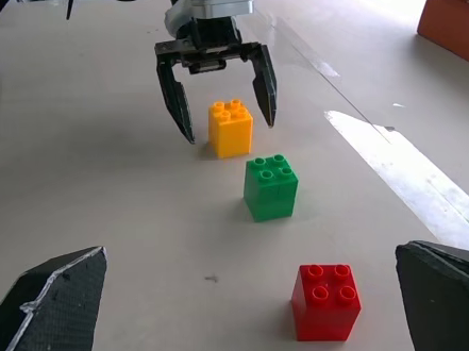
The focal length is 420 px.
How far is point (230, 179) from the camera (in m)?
0.353
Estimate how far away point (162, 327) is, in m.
0.255
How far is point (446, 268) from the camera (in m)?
0.079
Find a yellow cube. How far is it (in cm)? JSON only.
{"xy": [231, 121], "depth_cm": 35.2}
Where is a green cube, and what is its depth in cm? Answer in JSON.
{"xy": [271, 182], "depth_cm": 30.0}
